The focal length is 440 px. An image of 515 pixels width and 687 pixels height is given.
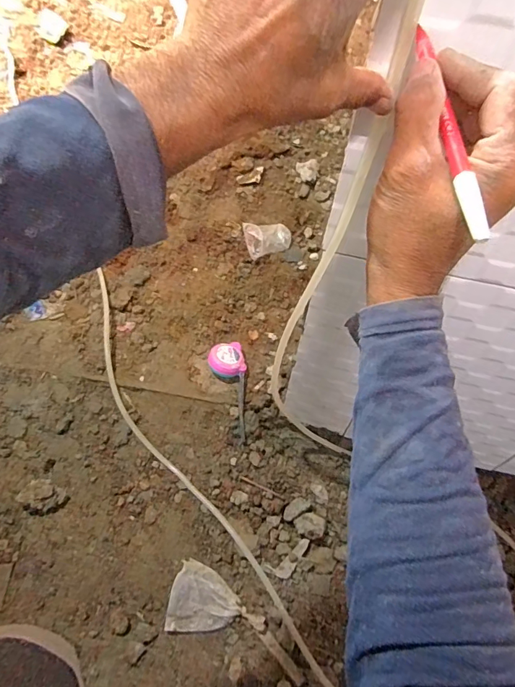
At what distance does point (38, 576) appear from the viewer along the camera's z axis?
68.1 centimetres

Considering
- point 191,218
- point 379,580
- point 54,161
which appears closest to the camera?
point 54,161

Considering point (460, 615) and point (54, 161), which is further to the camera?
point (460, 615)

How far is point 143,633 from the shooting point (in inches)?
25.22

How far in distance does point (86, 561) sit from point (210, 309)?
499 mm

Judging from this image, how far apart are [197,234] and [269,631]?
2.560 feet

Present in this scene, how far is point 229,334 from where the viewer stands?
0.877 metres

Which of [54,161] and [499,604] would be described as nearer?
[54,161]

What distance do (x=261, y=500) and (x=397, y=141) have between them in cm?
60.4

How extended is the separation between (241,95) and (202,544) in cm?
65.4

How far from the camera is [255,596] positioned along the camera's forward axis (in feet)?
2.172

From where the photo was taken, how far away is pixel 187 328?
87.9 centimetres

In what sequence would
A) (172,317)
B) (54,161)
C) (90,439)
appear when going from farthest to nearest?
1. (172,317)
2. (90,439)
3. (54,161)

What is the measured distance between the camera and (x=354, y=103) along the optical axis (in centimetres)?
27.9

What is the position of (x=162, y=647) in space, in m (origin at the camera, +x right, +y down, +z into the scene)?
(-0.138, 0.441, 0.634)

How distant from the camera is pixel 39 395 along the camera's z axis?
2.609ft

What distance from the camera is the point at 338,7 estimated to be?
20.9 centimetres

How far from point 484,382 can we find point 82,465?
25.18 inches

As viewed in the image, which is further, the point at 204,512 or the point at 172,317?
the point at 172,317

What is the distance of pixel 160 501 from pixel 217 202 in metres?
0.674

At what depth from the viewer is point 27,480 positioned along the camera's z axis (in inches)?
28.84

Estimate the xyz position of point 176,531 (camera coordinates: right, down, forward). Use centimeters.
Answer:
(-13.1, 30.5, 70.6)

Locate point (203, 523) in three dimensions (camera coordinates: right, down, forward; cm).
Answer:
(-8.8, 29.2, 71.0)
